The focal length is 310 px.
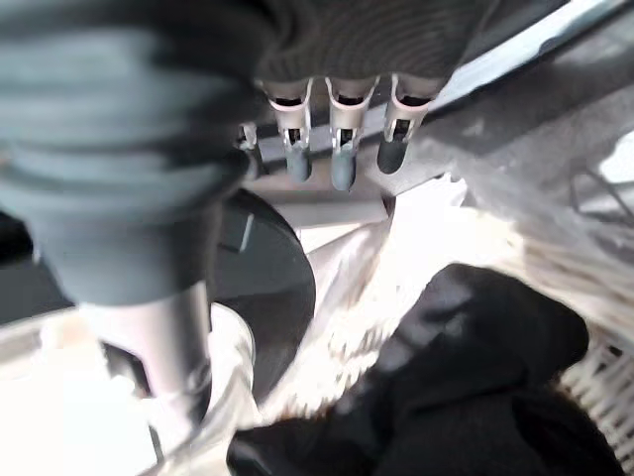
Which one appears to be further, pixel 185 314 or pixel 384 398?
pixel 384 398

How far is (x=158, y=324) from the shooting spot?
66 mm

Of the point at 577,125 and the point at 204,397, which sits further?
the point at 577,125

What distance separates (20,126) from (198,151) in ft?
0.078

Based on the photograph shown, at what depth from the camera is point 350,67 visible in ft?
0.250

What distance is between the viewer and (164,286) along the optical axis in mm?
62

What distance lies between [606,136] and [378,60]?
0.215 m

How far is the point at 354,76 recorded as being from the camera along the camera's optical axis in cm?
8.1

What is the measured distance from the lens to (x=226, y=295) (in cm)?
26.3

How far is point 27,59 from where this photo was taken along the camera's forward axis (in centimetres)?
3.8

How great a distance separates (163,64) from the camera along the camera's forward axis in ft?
0.136

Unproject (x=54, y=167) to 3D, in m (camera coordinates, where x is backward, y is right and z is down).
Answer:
(-0.048, -0.038, -0.013)

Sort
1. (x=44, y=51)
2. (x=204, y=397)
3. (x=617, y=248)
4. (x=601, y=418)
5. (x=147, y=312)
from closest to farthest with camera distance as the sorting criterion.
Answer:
(x=44, y=51) → (x=147, y=312) → (x=204, y=397) → (x=601, y=418) → (x=617, y=248)

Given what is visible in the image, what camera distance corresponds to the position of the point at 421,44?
0.071 m

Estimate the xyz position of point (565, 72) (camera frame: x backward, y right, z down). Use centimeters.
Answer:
(-17.6, 15.0, -10.2)

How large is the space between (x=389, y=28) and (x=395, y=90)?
2.25 inches

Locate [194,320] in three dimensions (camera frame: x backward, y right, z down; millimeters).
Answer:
(-71, -24, 15)

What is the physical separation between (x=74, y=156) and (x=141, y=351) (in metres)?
0.042

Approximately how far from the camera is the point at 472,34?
0.071 metres

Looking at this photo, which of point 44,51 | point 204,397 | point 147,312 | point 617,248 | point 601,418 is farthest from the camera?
point 617,248

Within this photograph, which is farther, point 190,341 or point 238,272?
point 238,272

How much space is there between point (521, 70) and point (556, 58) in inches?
0.64
